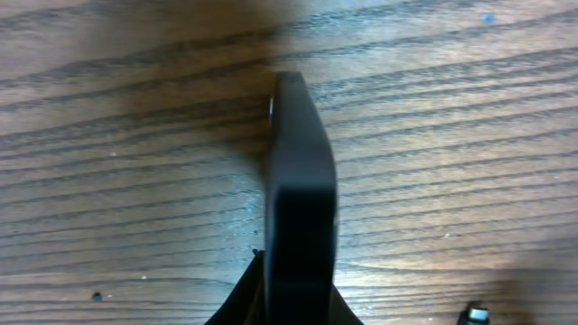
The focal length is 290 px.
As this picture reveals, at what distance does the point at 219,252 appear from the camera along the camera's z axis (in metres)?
0.125

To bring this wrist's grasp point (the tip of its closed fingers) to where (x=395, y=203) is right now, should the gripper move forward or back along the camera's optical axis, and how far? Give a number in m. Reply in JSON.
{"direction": "forward", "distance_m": 0.026}

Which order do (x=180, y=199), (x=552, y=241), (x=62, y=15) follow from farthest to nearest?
1. (x=552, y=241)
2. (x=180, y=199)
3. (x=62, y=15)

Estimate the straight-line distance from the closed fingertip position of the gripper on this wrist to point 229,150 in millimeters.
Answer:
45

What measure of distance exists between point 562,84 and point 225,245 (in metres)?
0.142

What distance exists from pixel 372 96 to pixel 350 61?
14 mm

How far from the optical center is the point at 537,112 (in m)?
0.109

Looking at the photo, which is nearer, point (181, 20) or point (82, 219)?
point (181, 20)

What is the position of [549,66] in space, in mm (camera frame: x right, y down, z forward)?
(91, -34, 102)

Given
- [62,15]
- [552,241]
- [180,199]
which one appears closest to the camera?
[62,15]

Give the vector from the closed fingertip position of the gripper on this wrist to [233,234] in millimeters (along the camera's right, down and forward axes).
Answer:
(-22, -4, 27)

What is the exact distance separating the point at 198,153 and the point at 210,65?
3.1 centimetres

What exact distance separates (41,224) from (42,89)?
0.055 metres

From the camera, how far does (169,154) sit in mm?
105

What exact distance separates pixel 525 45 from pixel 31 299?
22.0 cm

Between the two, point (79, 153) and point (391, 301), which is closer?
point (79, 153)

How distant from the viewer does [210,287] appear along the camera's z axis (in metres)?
0.134

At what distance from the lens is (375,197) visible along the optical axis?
0.120 meters

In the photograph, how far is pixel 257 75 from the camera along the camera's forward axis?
0.096 metres

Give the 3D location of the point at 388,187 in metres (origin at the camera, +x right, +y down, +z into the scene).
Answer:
(0.040, 0.010, 0.118)

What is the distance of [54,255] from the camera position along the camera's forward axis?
0.392 feet

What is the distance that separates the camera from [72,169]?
105 millimetres

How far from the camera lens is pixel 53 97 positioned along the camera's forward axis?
0.307 feet

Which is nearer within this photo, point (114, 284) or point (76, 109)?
point (76, 109)

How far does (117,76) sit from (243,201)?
61 millimetres

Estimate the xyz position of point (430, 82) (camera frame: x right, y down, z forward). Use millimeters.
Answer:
(49, -28, 101)

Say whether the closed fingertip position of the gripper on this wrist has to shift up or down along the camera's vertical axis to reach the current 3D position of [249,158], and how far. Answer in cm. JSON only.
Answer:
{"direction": "up", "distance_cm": 3.5}
